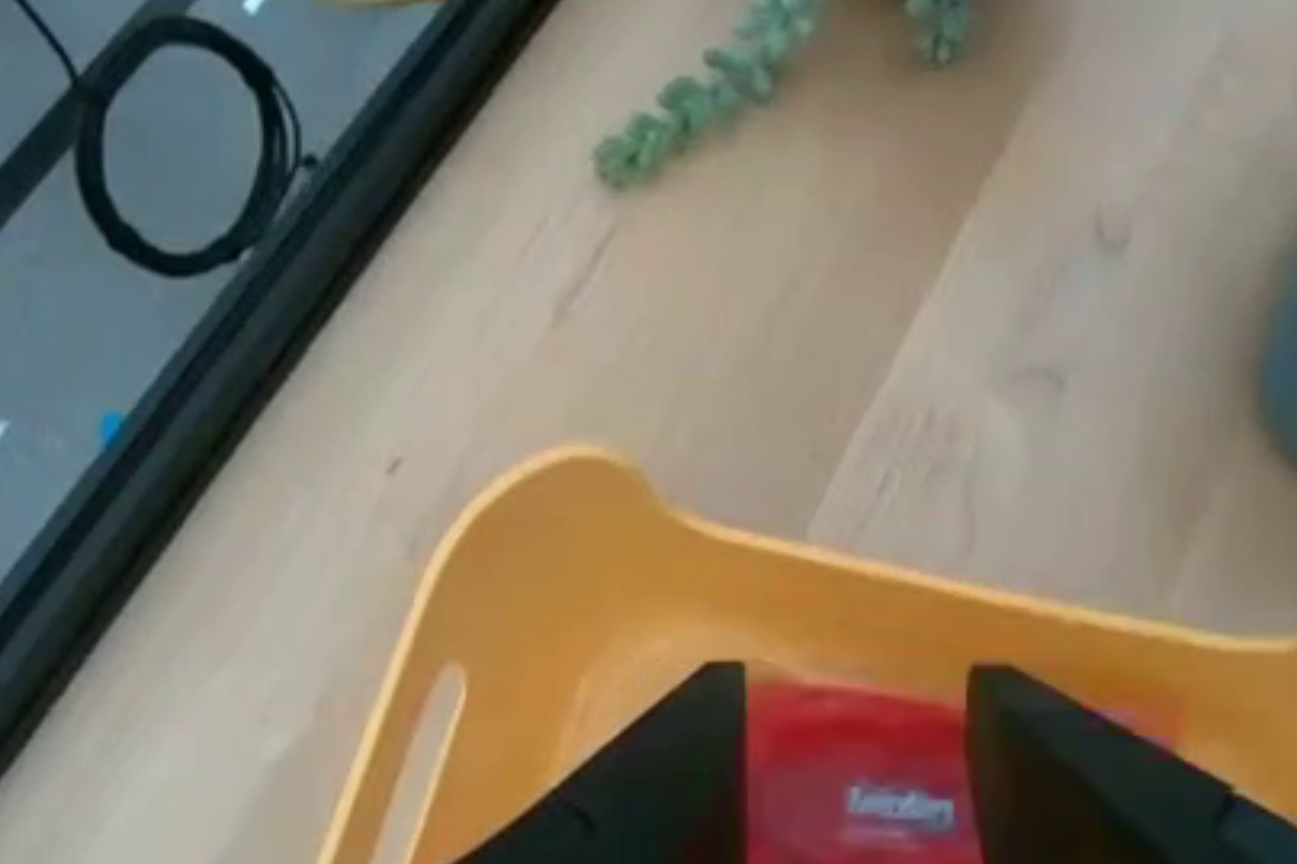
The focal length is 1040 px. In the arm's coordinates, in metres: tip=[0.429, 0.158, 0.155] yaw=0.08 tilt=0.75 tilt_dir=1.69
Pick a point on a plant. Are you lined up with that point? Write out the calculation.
Plant: at (768, 27)
Where the gripper would land if it went straight down: (856, 845)
Gap right in the picture ~ -0.019 m
Gap up in the picture ~ 0.240 m
Picture right, in the arm's axes = (cos(yaw), sin(yaw)) = (cos(0.08), sin(0.08)) = (0.997, 0.080)
Picture up, in the arm's axes = (-sin(yaw), cos(yaw)) = (-0.080, 0.997)
Move = gap right * picture right + gap up * picture up = -0.019 * (0.997, 0.080) + 0.240 * (-0.080, 0.997) = (-0.038, 0.238) m
Target = tip + move = (0.429, 0.158) + (-0.038, 0.238) = (0.391, 0.396) m
Length of the move = sqrt((-0.038)**2 + 0.238**2) = 0.241 m
Lined up (within 0.02 m)? 0.241 >= 0.02, so no
